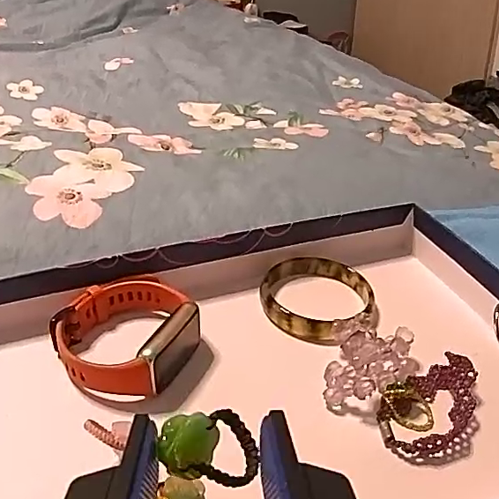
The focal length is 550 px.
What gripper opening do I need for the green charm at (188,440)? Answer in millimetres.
Probably around 13 millimeters.

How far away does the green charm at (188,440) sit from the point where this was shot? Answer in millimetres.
About 118 millimeters from the camera.

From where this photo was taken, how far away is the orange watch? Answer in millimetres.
Close to 222 millimeters.

